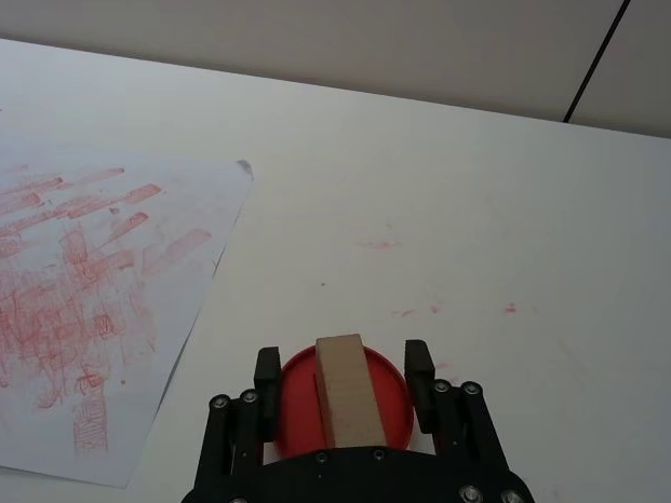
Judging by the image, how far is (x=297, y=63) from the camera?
0.39 metres

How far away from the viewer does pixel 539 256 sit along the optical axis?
272mm

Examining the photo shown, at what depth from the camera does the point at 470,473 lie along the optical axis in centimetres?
10.5

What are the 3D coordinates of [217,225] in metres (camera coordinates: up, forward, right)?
(0.017, 0.274, -0.076)

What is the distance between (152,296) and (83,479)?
9.3cm

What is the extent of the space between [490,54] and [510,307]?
221 millimetres

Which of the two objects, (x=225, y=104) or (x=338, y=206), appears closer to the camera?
(x=338, y=206)

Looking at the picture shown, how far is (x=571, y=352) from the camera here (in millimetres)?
228

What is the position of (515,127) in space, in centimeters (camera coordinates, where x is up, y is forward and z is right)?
(10.5, 36.1, 15.3)

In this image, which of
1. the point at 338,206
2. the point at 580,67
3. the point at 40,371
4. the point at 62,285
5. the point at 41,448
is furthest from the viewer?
the point at 580,67

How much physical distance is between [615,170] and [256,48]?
319 millimetres

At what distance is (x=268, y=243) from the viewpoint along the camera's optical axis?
26.6 centimetres

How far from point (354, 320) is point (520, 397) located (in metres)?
0.09

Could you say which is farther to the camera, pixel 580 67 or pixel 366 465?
pixel 580 67

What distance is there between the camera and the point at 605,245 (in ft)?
0.93

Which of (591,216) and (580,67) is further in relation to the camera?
(580,67)

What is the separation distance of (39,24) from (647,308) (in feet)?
1.81

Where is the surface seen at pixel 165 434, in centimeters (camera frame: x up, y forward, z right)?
(-8.2, 18.8, -7.6)

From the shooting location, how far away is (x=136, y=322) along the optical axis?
0.732 feet

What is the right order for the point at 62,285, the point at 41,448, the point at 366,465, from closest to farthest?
the point at 366,465 → the point at 41,448 → the point at 62,285

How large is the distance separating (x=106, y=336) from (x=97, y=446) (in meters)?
0.06

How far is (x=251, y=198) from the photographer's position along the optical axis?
0.29 meters

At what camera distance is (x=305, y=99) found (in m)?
0.37
